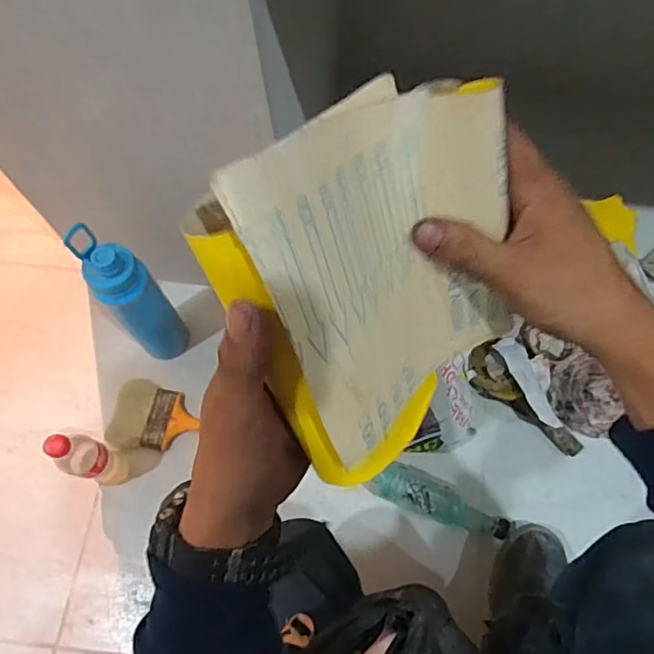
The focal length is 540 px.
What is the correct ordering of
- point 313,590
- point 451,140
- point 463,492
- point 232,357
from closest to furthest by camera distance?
point 232,357
point 451,140
point 313,590
point 463,492

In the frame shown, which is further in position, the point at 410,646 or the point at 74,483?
the point at 74,483

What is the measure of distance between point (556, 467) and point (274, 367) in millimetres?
725

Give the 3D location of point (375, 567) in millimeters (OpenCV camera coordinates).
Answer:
(74, 369, 784)

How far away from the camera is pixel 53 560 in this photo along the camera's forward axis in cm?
81.3

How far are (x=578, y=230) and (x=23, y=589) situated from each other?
0.90 m

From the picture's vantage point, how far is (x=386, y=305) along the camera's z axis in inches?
11.20

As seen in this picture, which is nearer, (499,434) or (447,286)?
(447,286)

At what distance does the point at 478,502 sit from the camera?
2.710 feet

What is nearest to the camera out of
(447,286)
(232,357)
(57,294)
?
(232,357)

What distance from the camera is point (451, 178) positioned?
0.941ft

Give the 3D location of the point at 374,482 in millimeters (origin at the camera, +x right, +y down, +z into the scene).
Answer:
(74, 240, 802)

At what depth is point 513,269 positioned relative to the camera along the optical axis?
28.3 cm

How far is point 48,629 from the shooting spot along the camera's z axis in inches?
30.26

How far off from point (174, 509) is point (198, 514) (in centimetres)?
3.0

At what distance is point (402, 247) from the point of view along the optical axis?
0.29m

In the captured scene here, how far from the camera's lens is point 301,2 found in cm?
89.9

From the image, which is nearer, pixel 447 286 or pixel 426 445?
pixel 447 286

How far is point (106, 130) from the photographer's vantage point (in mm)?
636

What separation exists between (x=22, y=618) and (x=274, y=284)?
0.83 m

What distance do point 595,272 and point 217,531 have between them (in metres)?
0.24

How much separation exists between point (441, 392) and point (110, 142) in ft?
1.61

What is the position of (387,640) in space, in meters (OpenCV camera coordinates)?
(0.043, 0.220, 0.355)
